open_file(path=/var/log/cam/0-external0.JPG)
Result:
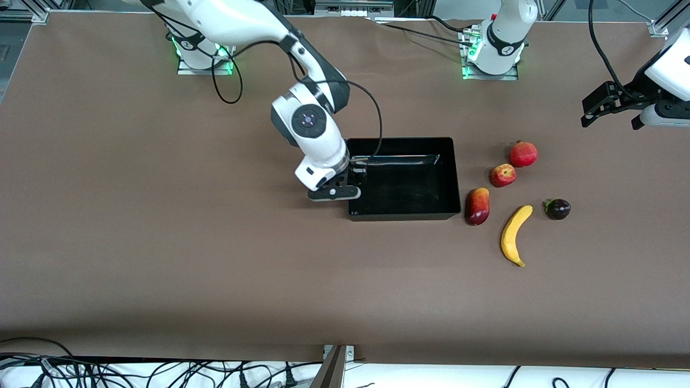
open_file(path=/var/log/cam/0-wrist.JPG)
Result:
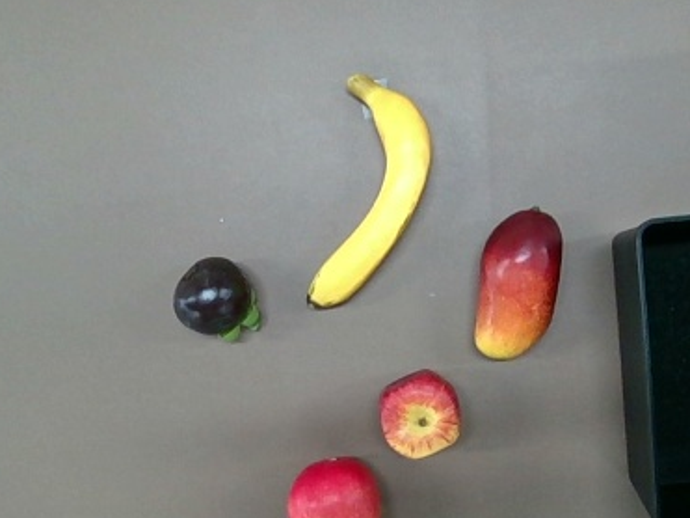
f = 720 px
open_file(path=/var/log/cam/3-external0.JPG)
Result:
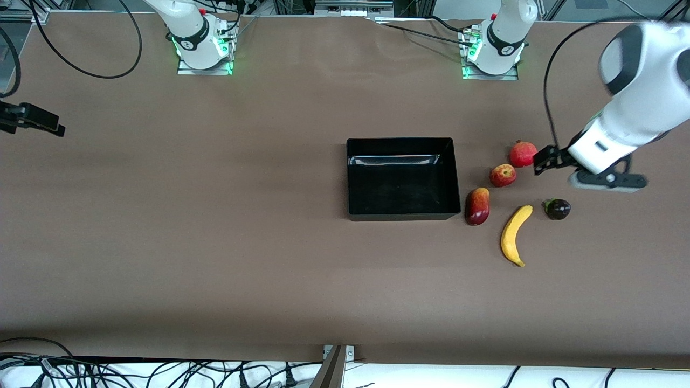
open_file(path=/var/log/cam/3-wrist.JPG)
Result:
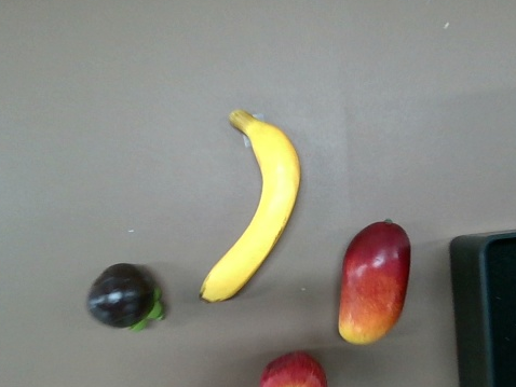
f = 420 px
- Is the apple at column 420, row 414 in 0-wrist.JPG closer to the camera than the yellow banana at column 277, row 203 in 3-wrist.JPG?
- No
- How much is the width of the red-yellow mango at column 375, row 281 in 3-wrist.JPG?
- Roughly 6.0 cm
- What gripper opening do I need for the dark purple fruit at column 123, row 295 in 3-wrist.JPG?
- Roughly 6.9 cm
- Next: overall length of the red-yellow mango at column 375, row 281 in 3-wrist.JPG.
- Roughly 11.5 cm
